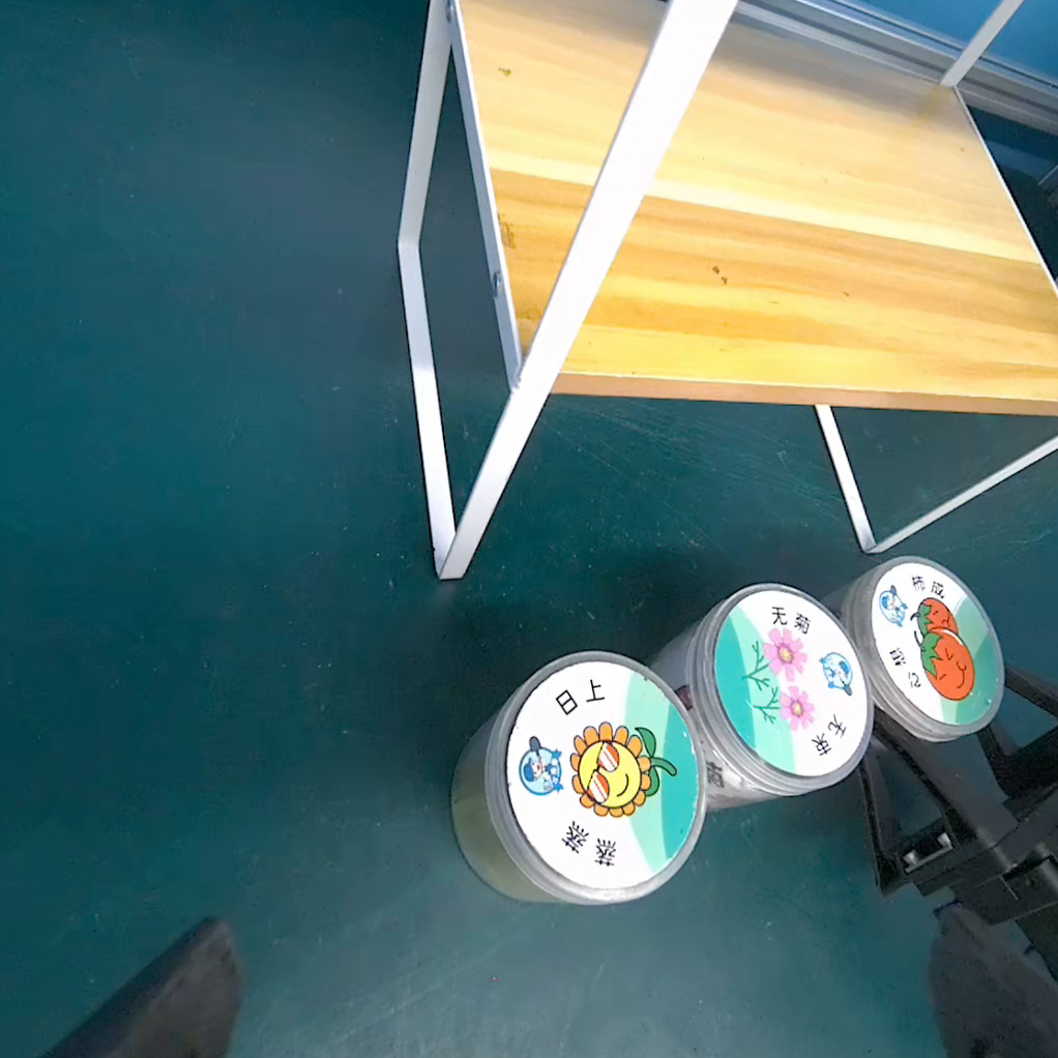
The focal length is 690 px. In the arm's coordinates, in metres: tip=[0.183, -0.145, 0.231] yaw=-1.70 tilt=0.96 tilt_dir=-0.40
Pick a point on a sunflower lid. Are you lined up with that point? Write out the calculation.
Sunflower lid: at (600, 742)
Where the gripper would land if lowered vertically: (396, 886)
Offset right in the picture ≈ 0.057 m
Offset up in the picture ≈ 0.044 m
Picture right, in the arm's axes = (cos(yaw), sin(yaw)) = (cos(-1.70), sin(-1.70)) = (-0.129, -0.992)
Picture up, in the arm's axes = (-sin(yaw), cos(yaw)) = (0.992, -0.129)
Move = offset right · picture right + offset up · picture up = 0.057 · (-0.129, -0.992) + 0.044 · (0.992, -0.129) = (0.036, -0.062) m
New position = tip + move = (0.183, -0.145) + (0.036, -0.062) = (0.219, -0.207) m
Length of the move = √(0.036² + (-0.062)²) = 0.072 m
Lined up (within 0.02 m)? 0.072 ≥ 0.02, so no
